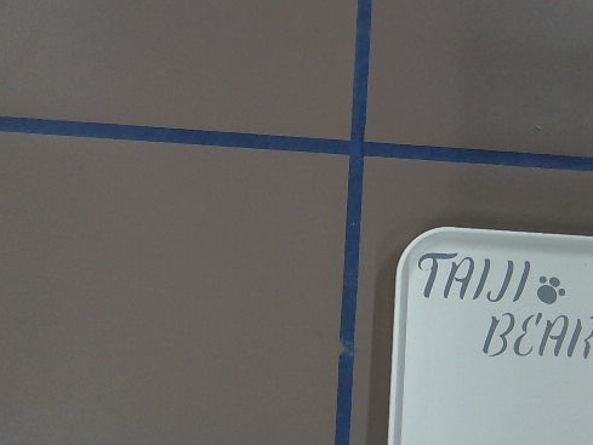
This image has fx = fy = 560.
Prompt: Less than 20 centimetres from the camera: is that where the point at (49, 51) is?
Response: no

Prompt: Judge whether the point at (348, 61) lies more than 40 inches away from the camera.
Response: no

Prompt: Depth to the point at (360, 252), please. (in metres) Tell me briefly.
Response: Relative to the camera, the point at (360, 252) sits at a depth of 0.383 metres.

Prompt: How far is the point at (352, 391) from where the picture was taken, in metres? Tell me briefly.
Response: The camera is separated from the point at (352, 391) by 0.377 metres.

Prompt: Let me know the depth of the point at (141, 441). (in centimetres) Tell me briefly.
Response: The point at (141, 441) sits 36.5 centimetres from the camera.

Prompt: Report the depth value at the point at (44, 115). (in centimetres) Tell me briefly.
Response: The range from the camera to the point at (44, 115) is 37.3 centimetres.

